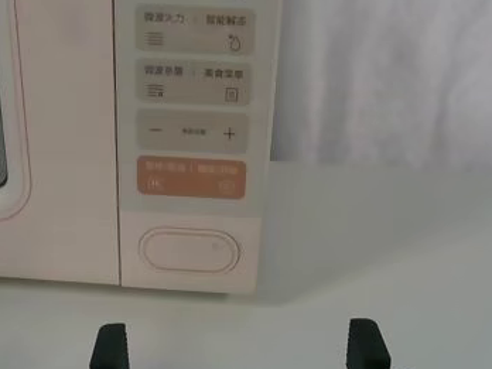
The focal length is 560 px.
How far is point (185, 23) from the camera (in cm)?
27.1
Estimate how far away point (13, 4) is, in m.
0.274
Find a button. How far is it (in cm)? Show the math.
Location: (185, 249)
Endpoints: (139, 247), (239, 252)
Size in pixels = √((239 - 139)² + (252 - 247)²) = 100 px
Actual size ≈ 5.8 cm
Distance from the camera = focal length × actual size / size in pixels = 560 × 5.8 / 100 = 32.5 cm
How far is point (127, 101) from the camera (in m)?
0.288
